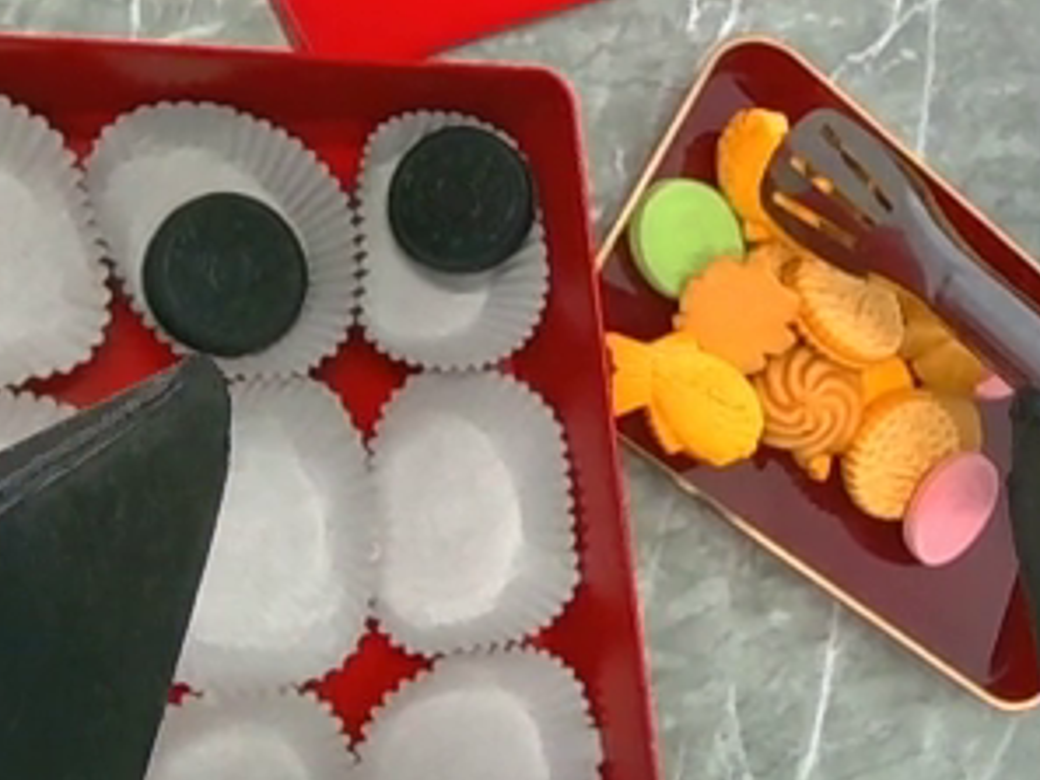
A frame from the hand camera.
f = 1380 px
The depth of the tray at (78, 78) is 36.0 centimetres.
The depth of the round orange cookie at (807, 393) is 47.2 centimetres.
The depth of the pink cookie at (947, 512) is 49.9 centimetres.
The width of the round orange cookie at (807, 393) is 3.7 centimetres.
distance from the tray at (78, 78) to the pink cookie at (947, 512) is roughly 32.5 centimetres
